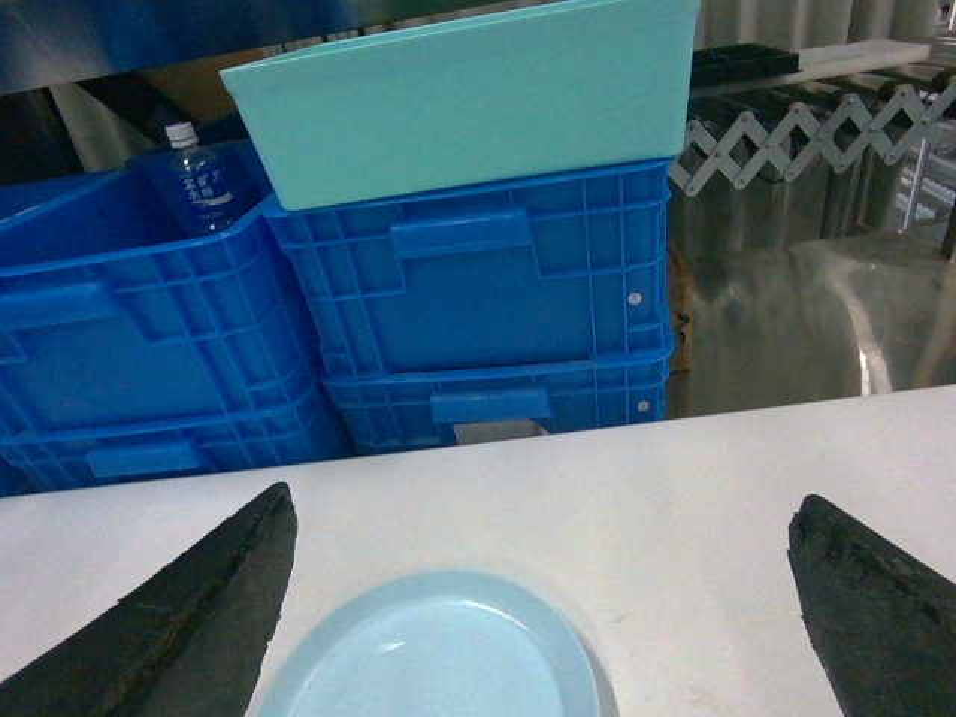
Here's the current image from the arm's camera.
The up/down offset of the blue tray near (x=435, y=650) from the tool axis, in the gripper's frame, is 0.251 m down.
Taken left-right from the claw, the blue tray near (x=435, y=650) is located 0.043 m to the left.
